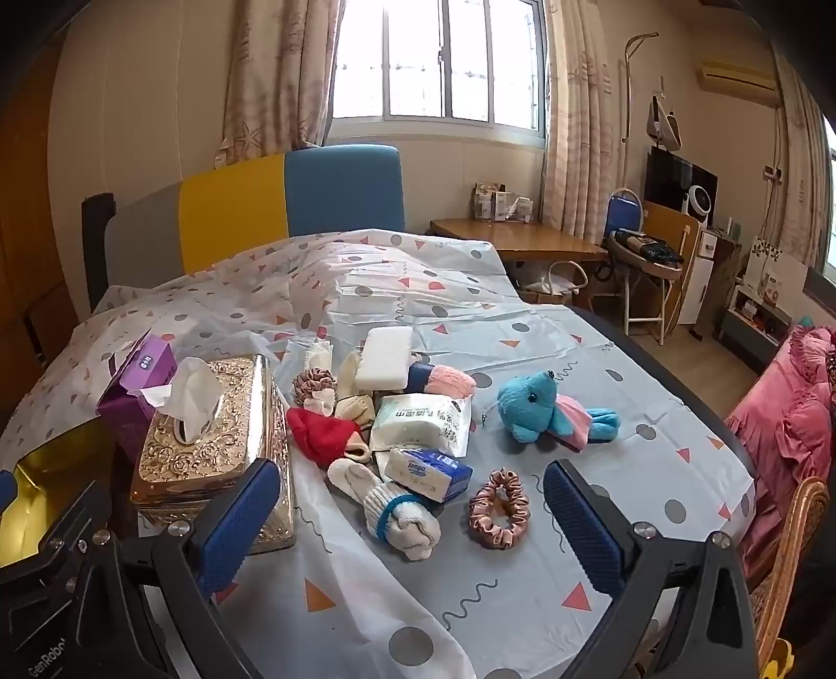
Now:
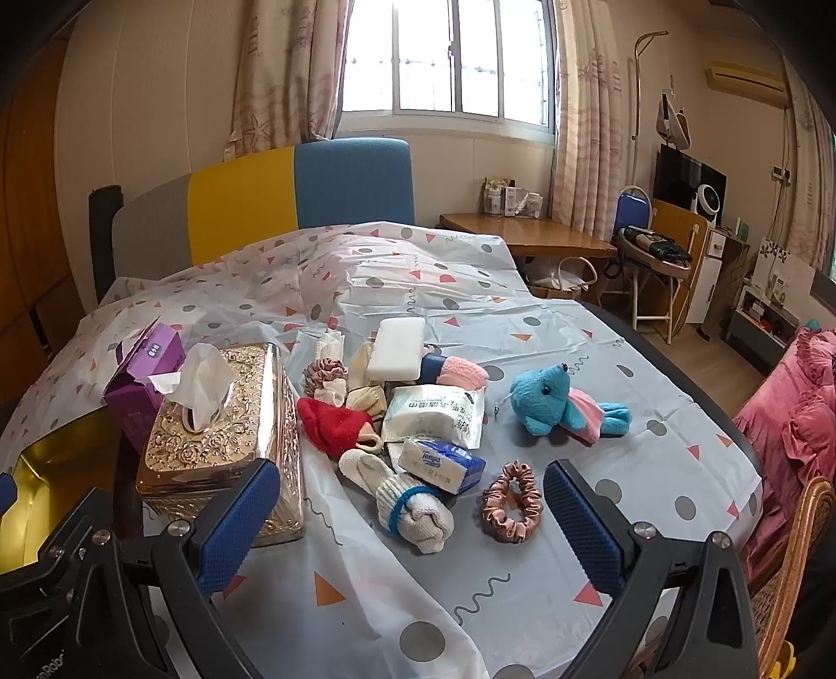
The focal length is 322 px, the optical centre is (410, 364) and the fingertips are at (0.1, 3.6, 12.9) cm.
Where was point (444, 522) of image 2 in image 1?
[431, 529]
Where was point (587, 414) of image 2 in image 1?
[574, 420]
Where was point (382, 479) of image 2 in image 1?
[369, 488]
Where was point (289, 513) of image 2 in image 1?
[279, 521]
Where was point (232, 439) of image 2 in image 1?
[222, 450]
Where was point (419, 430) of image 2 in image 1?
[407, 438]
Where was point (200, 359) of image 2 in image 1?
[190, 372]
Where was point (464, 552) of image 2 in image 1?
[451, 559]
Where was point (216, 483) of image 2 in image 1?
[209, 493]
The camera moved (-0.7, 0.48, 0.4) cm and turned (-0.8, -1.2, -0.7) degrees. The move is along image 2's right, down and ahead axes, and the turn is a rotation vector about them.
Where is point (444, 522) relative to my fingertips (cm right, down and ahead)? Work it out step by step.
In image 1: (431, 529)
Lens distortion: small
With the camera's turn undone = (431, 529) rotated by (0.8, 1.2, 0.7) degrees = (436, 524)
Shift in x = 436 - 444 = -8 px, too small to triangulate
Depth ≈ 21.3 cm
Right of the camera ≈ 2.5 cm
Down from the camera ≈ 11.4 cm
From the fingertips = (right, down, depth) - fingertips = (2.5, 11.4, 21.3) - (0.1, 3.6, 12.9) = (2.4, 7.8, 8.4) cm
Between the fingers? no
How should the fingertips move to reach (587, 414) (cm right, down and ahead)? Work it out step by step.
In image 1: (574, 420)
Lens distortion: too large to triangulate
Depth ≈ 30.9 cm
Right of the camera ≈ 19.3 cm
Down from the camera ≈ 5.4 cm
From the fingertips = (right, down, depth) - fingertips = (19.3, 5.4, 30.9) - (0.1, 3.6, 12.9) = (19.2, 1.8, 18.0) cm
Between the fingers? no
